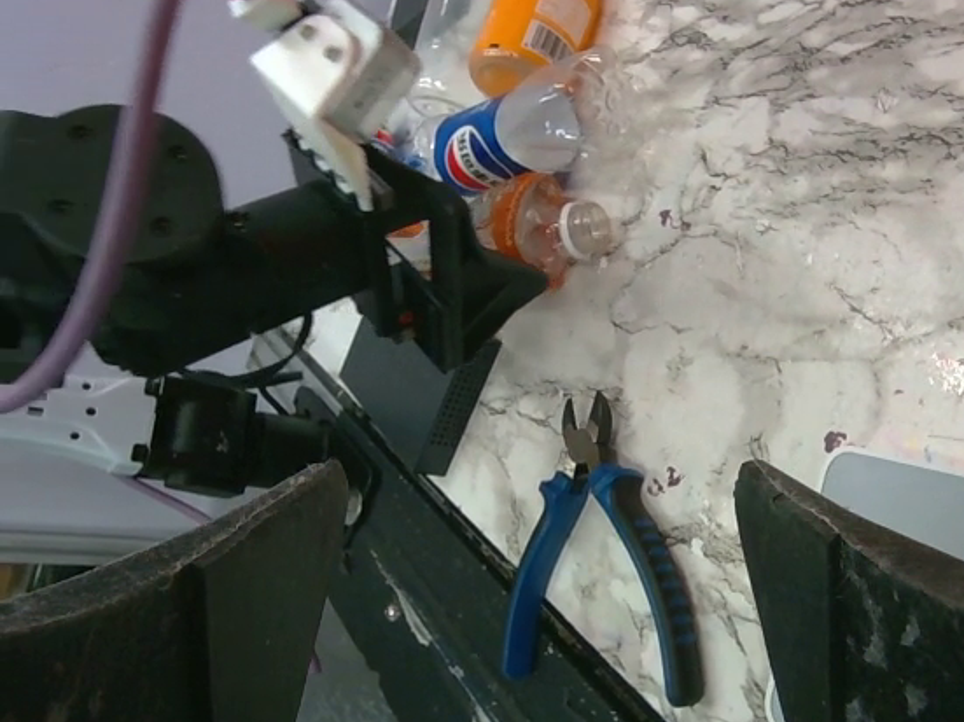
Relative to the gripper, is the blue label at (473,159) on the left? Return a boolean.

true

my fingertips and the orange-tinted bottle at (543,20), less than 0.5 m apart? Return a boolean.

true

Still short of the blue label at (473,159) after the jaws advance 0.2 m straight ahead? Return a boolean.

true

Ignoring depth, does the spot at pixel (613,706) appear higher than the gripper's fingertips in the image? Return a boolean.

false

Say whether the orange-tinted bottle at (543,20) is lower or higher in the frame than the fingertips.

higher

